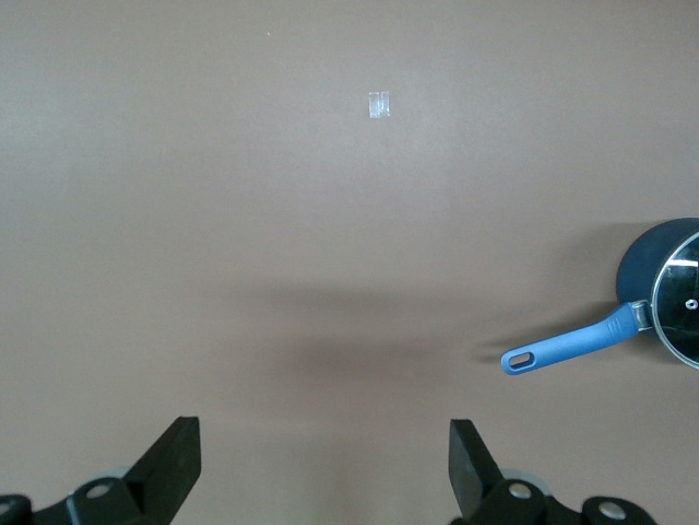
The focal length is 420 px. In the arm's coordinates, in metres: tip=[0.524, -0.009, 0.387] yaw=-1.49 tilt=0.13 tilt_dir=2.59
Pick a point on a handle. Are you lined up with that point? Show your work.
Handle: at (625, 323)
Spot straight below the gripper: (368, 257)
Error right in the picture ≈ 0.284 m
Error up in the picture ≈ -0.061 m
Picture right, in the arm's axes = (cos(yaw), sin(yaw)) = (cos(-1.49), sin(-1.49)) = (0.081, -0.997)
Picture up, in the arm's axes = (-sin(yaw), cos(yaw)) = (0.997, 0.081)
Move = error right × picture right + error up × picture up = 0.284 × (0.081, -0.997) + (-0.061) × (0.997, 0.081) = (-0.038, -0.288) m
New position = tip + move = (0.524, -0.009) + (-0.038, -0.288) = (0.486, -0.297) m
Distance to move = √((-0.038)² + (-0.288)²) = 0.290 m
Lined up (within 0.02 m)? 0.290 ≥ 0.02, so no
